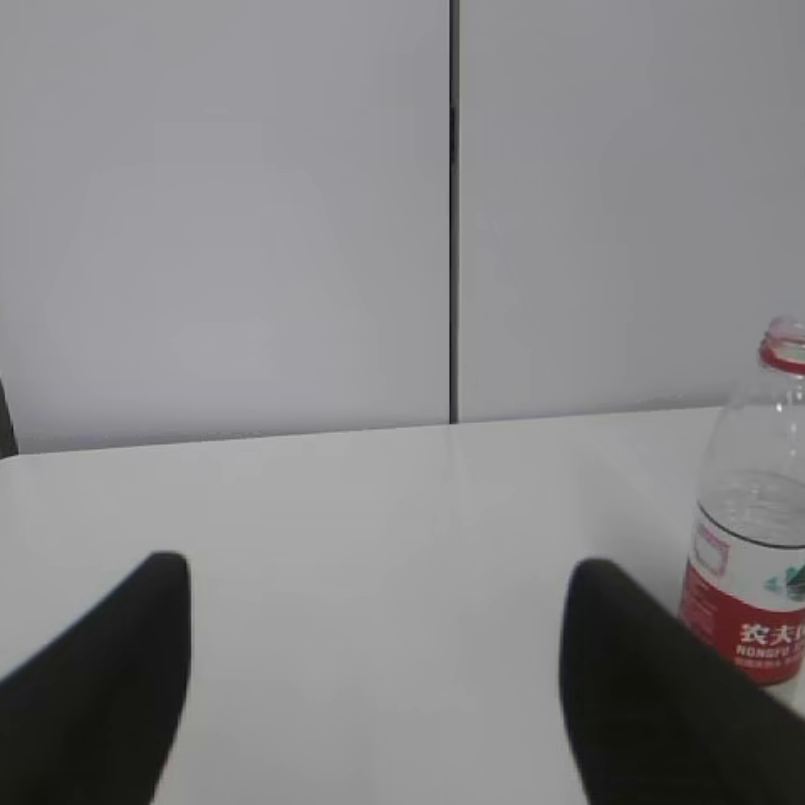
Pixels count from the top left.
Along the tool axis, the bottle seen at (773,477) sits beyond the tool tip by 0.233 metres.
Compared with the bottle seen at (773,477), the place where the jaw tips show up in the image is lower.
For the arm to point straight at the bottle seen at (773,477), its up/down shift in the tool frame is 0.105 metres down.
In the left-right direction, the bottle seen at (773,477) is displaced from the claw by 0.179 metres right.
